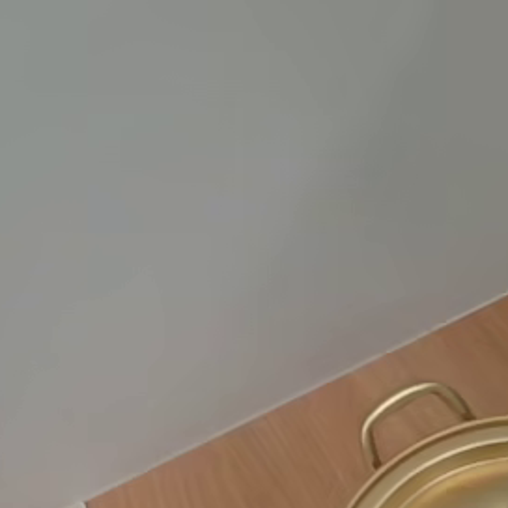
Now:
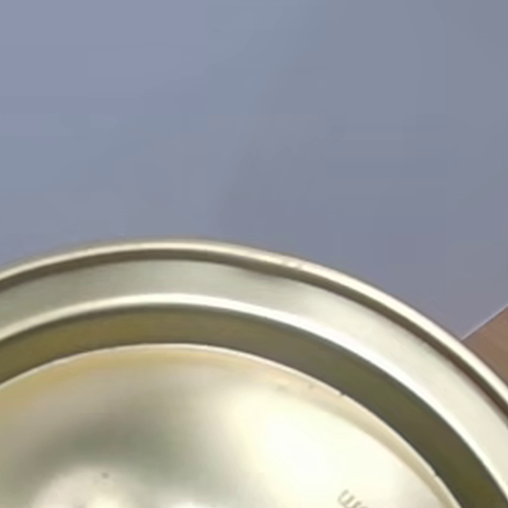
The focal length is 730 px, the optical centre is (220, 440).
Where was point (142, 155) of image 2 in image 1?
out of view
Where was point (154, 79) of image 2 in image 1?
out of view
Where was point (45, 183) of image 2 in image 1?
out of view
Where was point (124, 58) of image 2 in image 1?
out of view
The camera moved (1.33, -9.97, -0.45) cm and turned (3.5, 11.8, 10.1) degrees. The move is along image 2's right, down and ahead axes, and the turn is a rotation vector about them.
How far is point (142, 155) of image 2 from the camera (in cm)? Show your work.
Same point in image 1: out of view, so can't triangulate
Depth by eye ≈ 28.5 cm
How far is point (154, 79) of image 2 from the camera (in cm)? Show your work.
Same point in image 1: out of view, so can't triangulate
Depth by eye ≈ 26.6 cm
